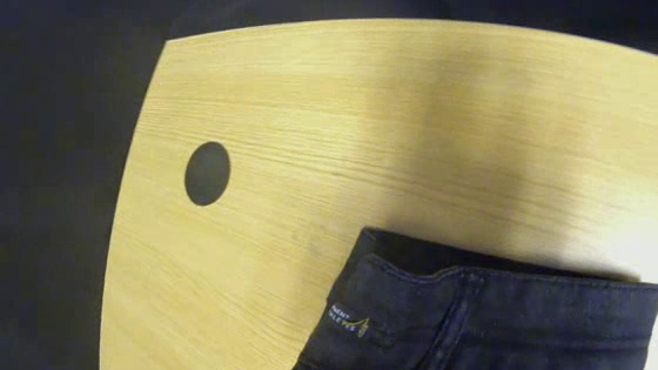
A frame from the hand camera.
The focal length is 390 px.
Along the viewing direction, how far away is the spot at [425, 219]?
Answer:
Roughly 20.5cm.
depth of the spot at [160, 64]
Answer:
35.3cm.
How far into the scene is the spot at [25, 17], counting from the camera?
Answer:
About 18.1cm from the camera.
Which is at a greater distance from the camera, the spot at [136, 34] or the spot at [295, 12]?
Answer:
The spot at [295, 12] is the more distant one.
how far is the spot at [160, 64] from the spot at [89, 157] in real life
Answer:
Best guess: 14.3cm.
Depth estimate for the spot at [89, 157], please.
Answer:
The depth is 27.9cm.
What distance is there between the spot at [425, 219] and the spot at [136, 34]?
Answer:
I get 29.5cm.
